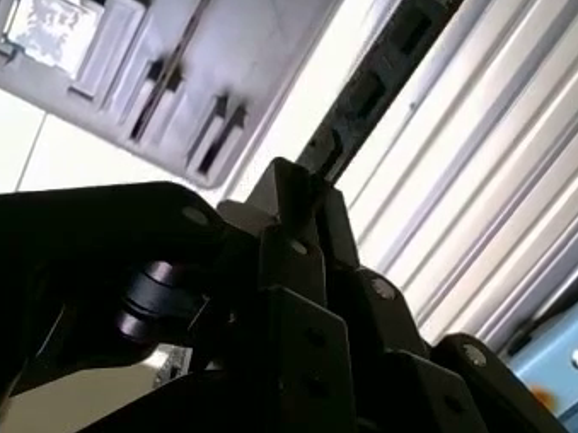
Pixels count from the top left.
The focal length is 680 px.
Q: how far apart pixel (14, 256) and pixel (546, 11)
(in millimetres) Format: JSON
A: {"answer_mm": 303}
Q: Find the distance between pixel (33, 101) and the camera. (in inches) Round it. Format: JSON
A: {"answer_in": 13}
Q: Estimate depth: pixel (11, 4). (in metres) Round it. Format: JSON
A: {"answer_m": 0.30}
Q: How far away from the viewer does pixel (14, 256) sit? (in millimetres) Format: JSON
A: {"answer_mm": 82}
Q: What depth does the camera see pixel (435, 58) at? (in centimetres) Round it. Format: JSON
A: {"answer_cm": 33}
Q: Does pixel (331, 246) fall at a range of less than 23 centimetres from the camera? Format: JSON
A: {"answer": true}
